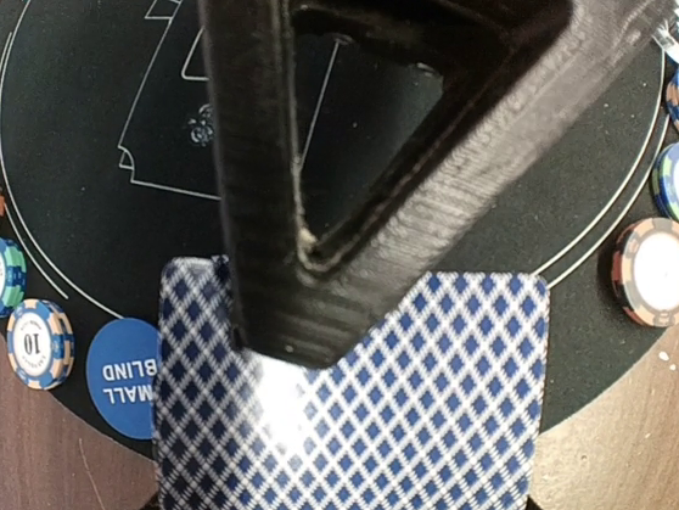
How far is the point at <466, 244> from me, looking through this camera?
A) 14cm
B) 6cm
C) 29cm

A

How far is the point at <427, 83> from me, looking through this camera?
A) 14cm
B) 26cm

A

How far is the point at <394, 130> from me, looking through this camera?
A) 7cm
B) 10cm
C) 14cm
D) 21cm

C

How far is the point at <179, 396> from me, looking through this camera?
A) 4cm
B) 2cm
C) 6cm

C

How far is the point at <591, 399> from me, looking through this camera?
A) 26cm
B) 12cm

B

